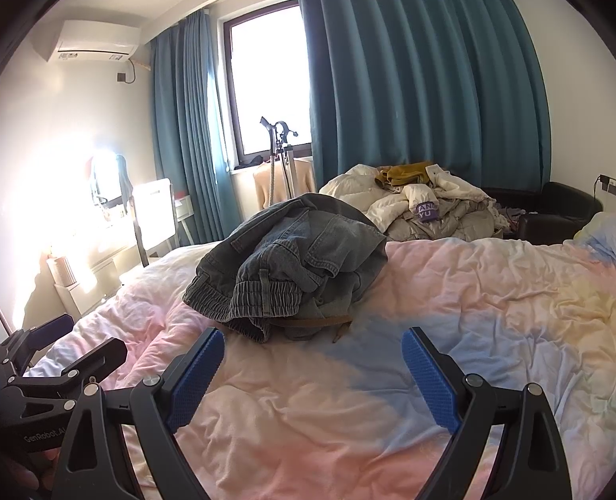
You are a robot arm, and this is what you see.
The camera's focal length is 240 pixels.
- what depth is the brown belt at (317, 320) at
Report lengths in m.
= 0.342
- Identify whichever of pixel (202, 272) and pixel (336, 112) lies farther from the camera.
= pixel (336, 112)
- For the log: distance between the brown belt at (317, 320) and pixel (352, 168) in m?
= 1.216
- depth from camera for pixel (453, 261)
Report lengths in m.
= 0.463
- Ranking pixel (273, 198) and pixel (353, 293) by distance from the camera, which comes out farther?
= pixel (273, 198)
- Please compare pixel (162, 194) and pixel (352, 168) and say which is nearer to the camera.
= pixel (162, 194)
